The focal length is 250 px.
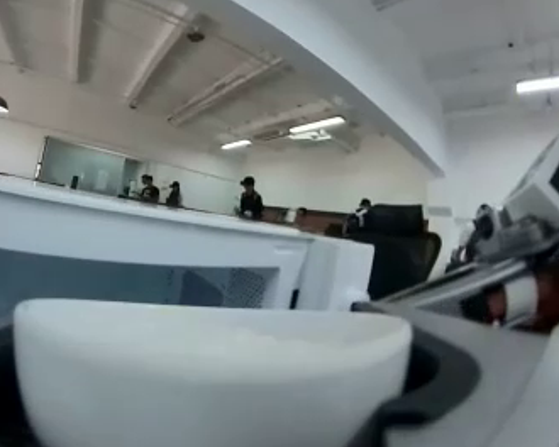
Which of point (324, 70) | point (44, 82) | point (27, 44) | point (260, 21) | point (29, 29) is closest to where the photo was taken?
point (260, 21)

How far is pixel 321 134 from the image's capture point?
183.09 inches

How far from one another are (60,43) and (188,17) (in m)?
2.602

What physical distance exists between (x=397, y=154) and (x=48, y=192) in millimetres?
5168

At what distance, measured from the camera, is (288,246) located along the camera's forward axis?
261mm

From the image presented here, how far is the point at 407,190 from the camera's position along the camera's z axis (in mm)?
4460

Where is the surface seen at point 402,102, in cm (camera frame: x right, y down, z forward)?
(138.3, -123.3, 259.3)

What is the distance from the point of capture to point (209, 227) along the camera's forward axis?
0.189m

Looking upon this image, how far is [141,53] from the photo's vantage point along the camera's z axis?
3142mm

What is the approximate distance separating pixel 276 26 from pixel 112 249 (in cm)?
165.5

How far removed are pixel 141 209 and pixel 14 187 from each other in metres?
0.078

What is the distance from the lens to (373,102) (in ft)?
6.976

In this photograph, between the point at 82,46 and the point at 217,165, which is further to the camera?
the point at 217,165

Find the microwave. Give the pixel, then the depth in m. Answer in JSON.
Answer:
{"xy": [112, 256], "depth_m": 0.138}

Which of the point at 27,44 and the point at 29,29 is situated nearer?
the point at 29,29

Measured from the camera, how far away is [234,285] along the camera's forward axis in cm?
30.0

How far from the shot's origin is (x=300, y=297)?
0.284 metres

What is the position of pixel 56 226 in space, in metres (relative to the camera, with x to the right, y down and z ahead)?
(-0.123, 0.006, 0.110)
